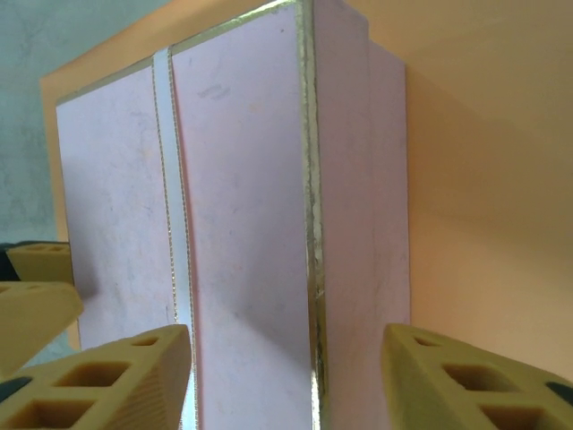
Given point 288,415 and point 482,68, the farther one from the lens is point 482,68.
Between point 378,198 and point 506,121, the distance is 5.0 cm.
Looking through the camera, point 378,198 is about 11.2 cm away.
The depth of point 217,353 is 10.9 cm.
